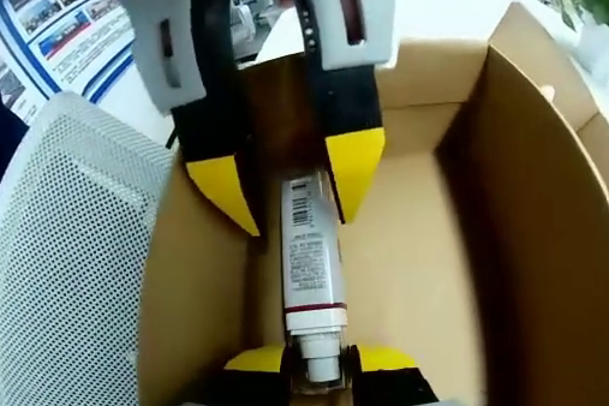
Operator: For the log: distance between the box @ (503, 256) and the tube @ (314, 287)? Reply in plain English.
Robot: ~4.1 in
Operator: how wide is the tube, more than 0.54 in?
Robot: yes
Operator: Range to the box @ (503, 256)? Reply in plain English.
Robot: About 4.4 in from the camera.
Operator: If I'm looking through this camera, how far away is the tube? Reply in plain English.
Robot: That's 4.6 in.
